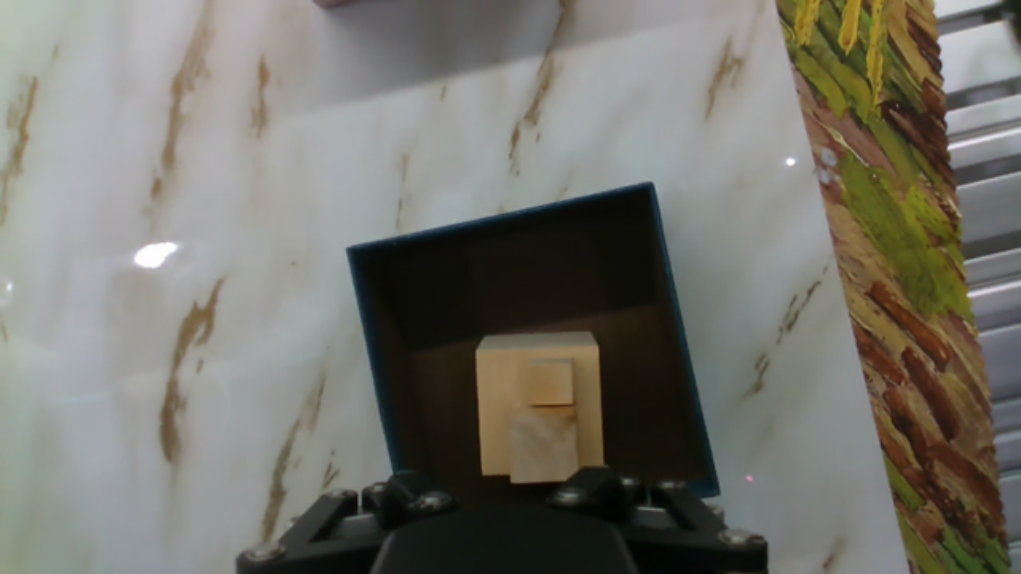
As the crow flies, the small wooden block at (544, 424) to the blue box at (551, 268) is 0.11 m.
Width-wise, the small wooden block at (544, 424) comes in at 0.03 m.
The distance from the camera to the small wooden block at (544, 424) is 0.32 m.
